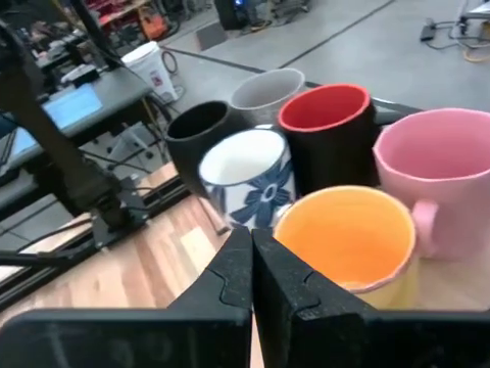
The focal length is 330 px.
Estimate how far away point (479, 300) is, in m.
0.242
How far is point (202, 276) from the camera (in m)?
0.071
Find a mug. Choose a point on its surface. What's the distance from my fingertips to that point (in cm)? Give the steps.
Where the fingertips would meet: pixel (251, 243), depth ≈ 10.9 cm
Mug: pixel (447, 149), depth ≈ 27.0 cm
Ahead = object depth - fingertip depth = 27.0 - 10.9 = 16.1 cm
Right of the fingertips ≈ 17.7 cm
Down from the fingertips ≈ -4.8 cm
Straight-line distance = √(ahead² + right² + down²) = √(16.1² + 17.7² + (-4.8)²) = 24.4 cm
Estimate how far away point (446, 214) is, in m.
0.233
